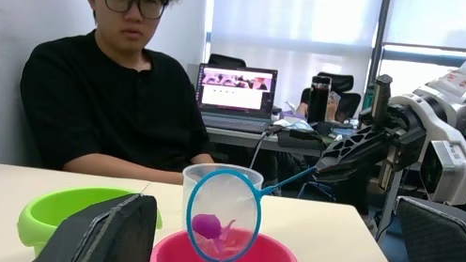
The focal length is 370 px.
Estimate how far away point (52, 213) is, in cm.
37.1
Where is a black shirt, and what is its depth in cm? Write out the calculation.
Pixel: (107, 102)
Edge pixels: (22, 99), (195, 102)
Apparent size = √((195 - 22)² + (102 - 99)²) = 173 px
Actual size ≈ 45.2 cm
Depth = focal length · actual size / apparent size = 370 · 45.2 / 173 = 96.7 cm
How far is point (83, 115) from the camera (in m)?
0.899
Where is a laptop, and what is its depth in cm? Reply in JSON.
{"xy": [233, 92], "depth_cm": 147.5}
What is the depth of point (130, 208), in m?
0.081
